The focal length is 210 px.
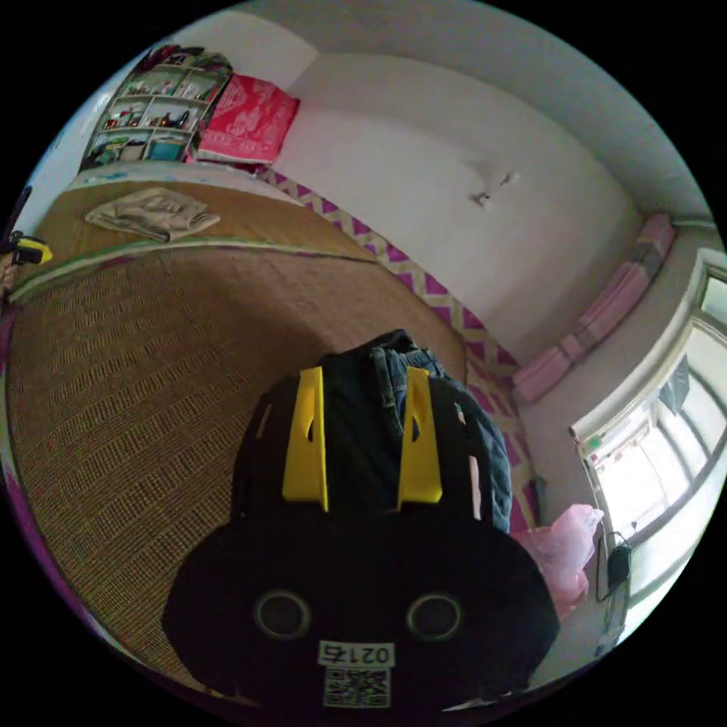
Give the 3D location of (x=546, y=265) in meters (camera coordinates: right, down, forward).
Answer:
(1.641, -0.951, 1.426)

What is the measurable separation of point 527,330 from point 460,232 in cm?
112.2

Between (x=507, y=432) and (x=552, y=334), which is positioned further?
(x=552, y=334)

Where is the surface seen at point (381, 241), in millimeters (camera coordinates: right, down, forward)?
(142, -1279, 1953)

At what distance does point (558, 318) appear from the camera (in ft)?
5.071

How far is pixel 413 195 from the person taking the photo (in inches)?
65.65

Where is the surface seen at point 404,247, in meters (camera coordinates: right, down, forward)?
(0.365, -1.207, 1.924)

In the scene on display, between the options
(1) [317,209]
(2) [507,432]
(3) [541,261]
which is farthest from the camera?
(1) [317,209]

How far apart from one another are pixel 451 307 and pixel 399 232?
90.0 cm

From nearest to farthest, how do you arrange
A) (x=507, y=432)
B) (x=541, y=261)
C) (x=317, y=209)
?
1. (x=507, y=432)
2. (x=541, y=261)
3. (x=317, y=209)

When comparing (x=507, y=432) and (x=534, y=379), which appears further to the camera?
(x=534, y=379)

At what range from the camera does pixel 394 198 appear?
1740 millimetres

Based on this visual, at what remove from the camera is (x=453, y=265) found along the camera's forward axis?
1.813 m

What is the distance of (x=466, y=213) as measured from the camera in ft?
5.104

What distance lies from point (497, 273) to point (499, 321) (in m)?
0.456

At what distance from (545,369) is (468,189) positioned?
5.737 feet

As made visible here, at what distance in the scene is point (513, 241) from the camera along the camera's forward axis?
1.486 meters

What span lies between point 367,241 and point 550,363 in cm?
206.6

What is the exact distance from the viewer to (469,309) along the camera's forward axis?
191.0 centimetres

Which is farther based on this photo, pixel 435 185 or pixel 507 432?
pixel 435 185

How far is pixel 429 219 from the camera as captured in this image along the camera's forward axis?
1.723 metres

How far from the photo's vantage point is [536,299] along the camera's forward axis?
1.592 meters

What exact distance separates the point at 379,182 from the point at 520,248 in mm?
1527
